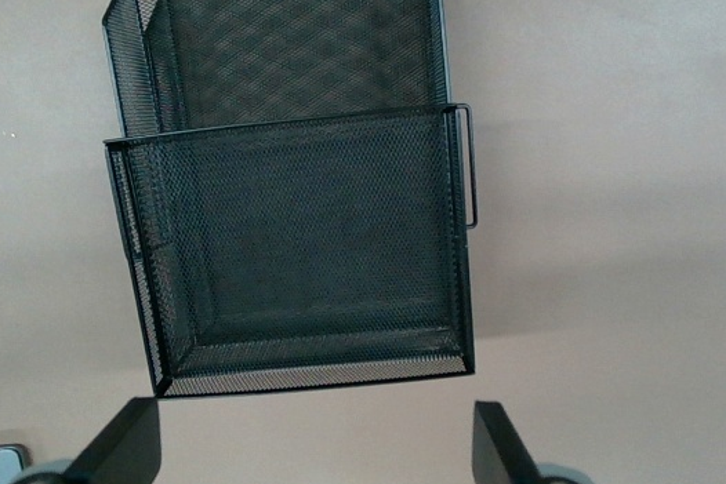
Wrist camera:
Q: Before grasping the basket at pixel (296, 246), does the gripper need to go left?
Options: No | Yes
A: Yes
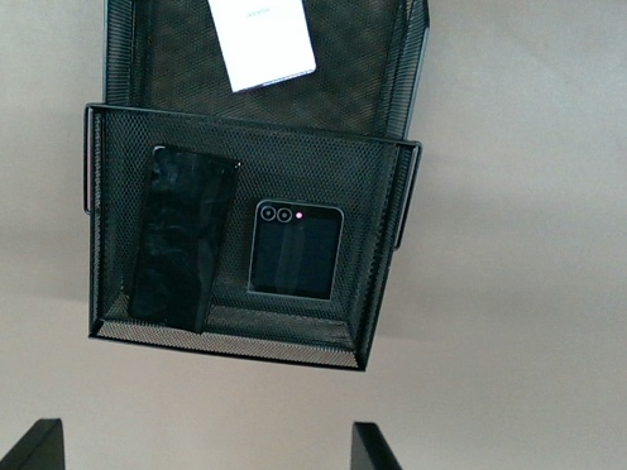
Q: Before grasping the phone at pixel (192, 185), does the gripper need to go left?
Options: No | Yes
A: Yes
